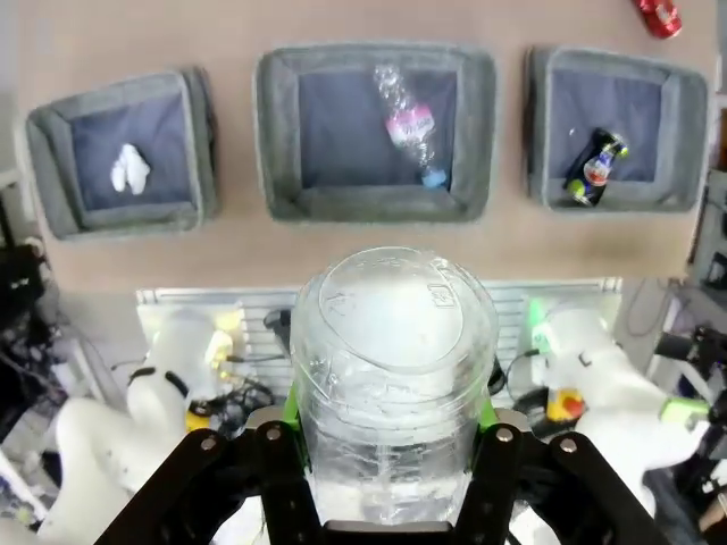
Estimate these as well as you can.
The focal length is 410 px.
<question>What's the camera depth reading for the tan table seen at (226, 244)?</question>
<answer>60.2 centimeters.</answer>
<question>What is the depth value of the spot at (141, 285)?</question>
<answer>63.4 centimeters.</answer>
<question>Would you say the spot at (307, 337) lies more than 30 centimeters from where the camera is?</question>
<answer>No.</answer>
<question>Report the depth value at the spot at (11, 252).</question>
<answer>131.9 centimeters.</answer>
